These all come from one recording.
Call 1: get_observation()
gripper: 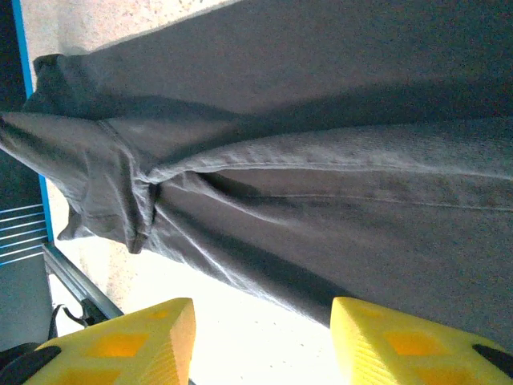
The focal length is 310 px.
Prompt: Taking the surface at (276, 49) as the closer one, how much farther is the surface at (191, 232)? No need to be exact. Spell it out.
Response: Eight centimetres.

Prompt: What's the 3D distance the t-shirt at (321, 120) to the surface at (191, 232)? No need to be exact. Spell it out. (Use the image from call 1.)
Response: Fifteen centimetres.

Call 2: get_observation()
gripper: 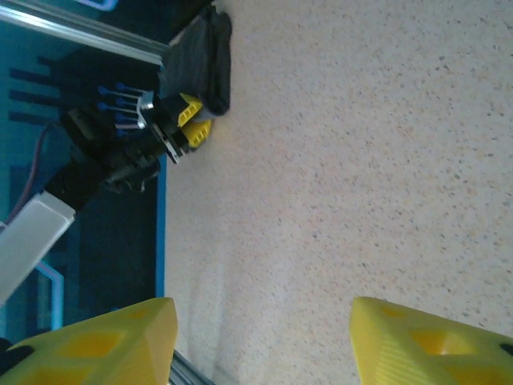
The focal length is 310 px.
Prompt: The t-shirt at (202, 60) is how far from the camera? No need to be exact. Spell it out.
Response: Fifty-three centimetres.

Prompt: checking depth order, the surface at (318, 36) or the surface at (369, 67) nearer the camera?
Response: The surface at (369, 67).

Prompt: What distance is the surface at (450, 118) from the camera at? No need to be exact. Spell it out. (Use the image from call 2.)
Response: Twenty-seven centimetres.

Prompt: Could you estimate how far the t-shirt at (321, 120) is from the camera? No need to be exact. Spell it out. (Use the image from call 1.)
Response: Nineteen centimetres.

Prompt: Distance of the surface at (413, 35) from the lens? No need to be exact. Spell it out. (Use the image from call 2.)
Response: Twenty-nine centimetres.

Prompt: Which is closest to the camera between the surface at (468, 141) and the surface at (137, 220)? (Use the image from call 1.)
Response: The surface at (468, 141).

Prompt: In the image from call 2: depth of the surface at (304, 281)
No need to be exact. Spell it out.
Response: Thirty-nine centimetres.

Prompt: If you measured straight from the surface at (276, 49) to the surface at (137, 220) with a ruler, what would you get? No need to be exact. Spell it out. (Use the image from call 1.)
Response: Twenty-three centimetres.

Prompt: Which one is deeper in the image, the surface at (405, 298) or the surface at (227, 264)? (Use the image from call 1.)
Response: The surface at (227, 264).

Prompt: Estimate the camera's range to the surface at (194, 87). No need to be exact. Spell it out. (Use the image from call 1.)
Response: Twenty-six centimetres.

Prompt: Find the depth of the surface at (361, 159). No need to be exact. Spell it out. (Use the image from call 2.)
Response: Thirty-three centimetres.

